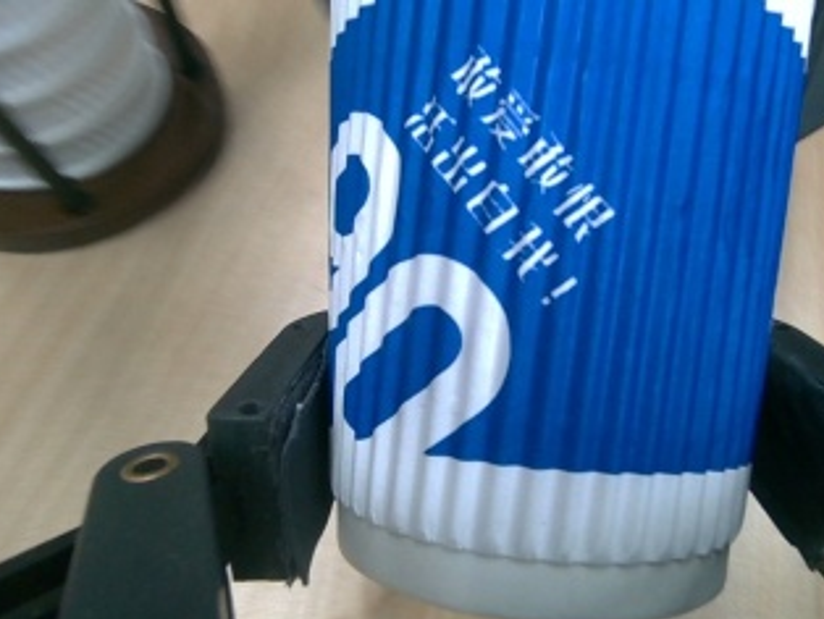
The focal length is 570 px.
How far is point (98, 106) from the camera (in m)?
0.167
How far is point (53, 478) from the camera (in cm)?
15.2
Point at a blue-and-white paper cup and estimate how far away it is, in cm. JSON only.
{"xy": [562, 140], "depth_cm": 5.3}
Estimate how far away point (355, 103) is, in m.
0.061
